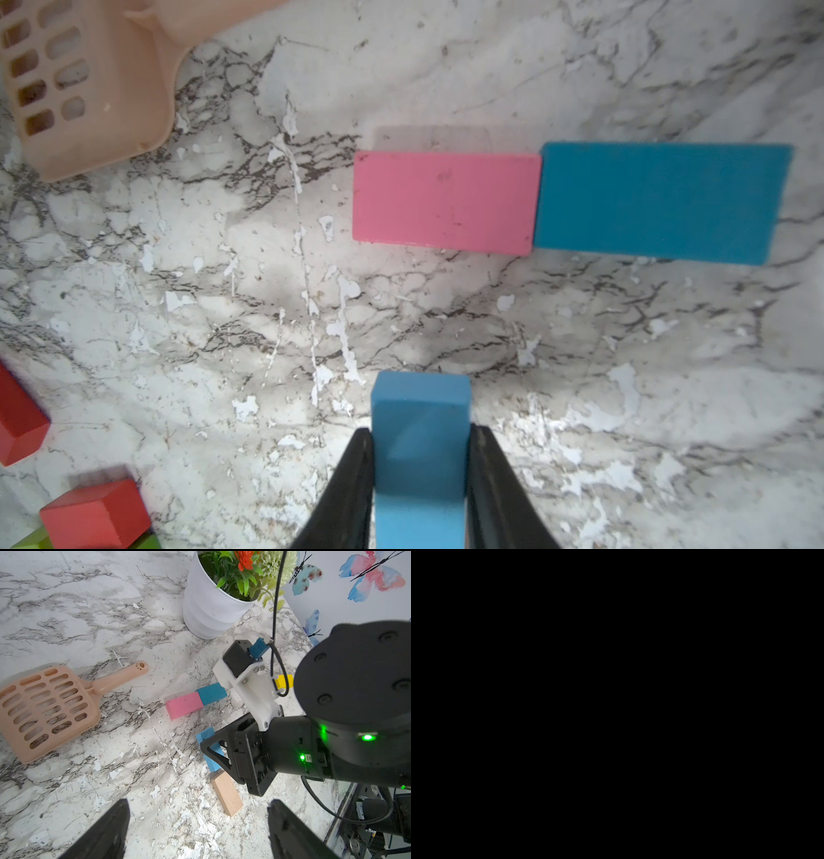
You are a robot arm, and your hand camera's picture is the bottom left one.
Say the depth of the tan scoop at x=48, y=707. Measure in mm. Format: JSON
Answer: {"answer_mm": 198}
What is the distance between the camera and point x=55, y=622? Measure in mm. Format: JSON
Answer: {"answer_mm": 251}
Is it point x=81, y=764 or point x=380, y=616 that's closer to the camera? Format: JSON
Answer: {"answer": "point x=81, y=764"}
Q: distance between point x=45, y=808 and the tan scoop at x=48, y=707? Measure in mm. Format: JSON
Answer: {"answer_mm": 108}
